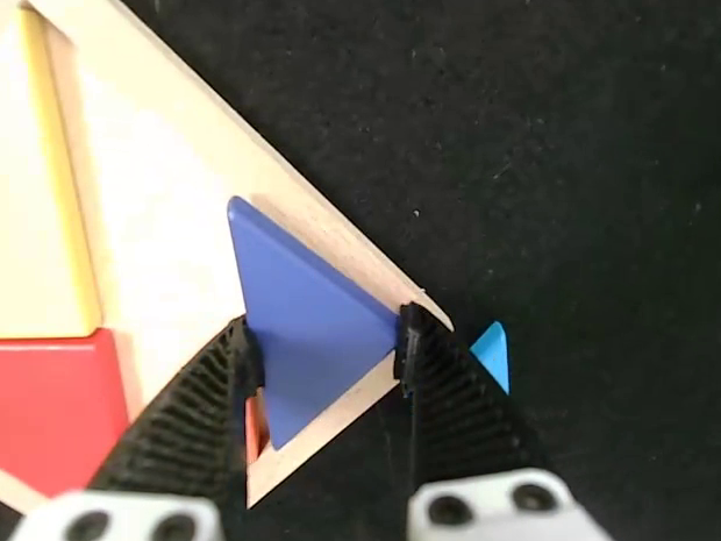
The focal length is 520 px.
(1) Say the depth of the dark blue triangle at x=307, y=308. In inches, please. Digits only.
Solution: 4.8
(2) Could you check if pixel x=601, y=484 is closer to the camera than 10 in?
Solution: Yep.
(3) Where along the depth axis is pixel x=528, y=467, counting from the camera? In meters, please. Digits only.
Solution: 0.084
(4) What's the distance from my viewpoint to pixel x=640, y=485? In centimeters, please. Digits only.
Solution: 15.7
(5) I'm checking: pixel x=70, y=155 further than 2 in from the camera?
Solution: Yep.
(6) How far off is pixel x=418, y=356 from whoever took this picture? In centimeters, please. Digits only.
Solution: 11.2
